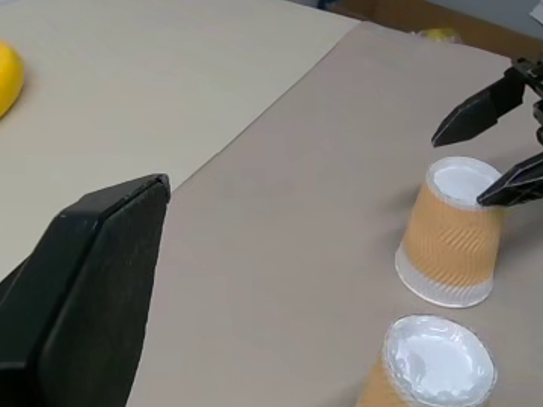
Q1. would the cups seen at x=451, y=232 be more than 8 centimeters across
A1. nope

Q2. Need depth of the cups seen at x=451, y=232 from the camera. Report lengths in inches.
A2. Depth: 14.8 inches.

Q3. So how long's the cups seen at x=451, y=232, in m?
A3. It's 0.099 meters long.

